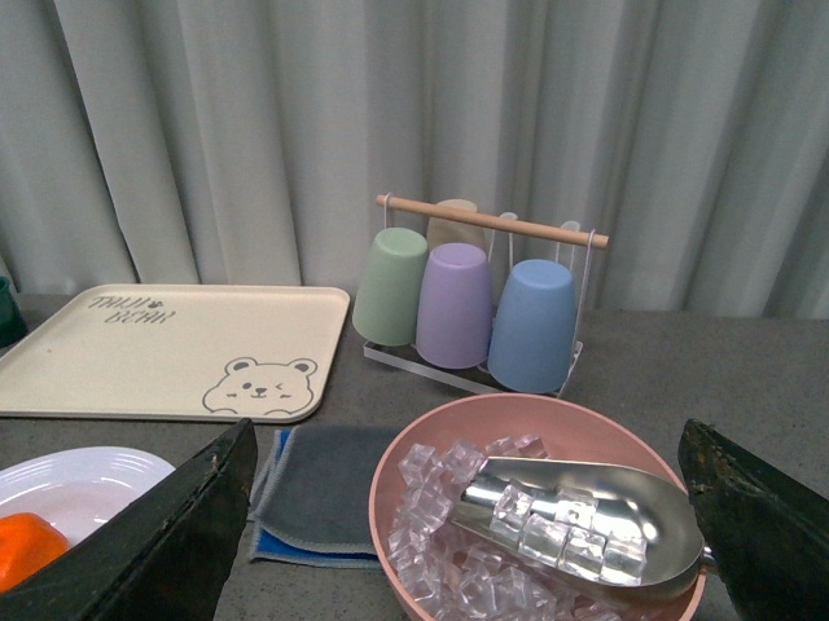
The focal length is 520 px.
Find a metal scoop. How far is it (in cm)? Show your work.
Location: (640, 501)
Edge pixels: (564, 582), (619, 466)
Span in the image = √((619 − 564)² + (582 − 466)²) = 128 px
Physical span ≈ 8.0 cm
Distance = focal length × physical span ÷ span in the image = 520 × 8.0 ÷ 128 = 32.5 cm
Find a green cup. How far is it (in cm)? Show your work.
Location: (384, 317)
Edge pixels: (380, 344), (398, 228)
Span in the image = √((398 − 380)² + (344 − 228)²) = 117 px
Physical span ≈ 12.2 cm
Distance = focal length × physical span ÷ span in the image = 520 × 12.2 ÷ 117 = 54.2 cm
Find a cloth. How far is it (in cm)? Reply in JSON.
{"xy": [308, 498], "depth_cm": 42.3}
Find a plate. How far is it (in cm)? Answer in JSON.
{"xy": [75, 488], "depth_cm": 42.2}
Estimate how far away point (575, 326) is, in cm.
48.7
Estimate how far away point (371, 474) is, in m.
0.45
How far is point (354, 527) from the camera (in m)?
0.40
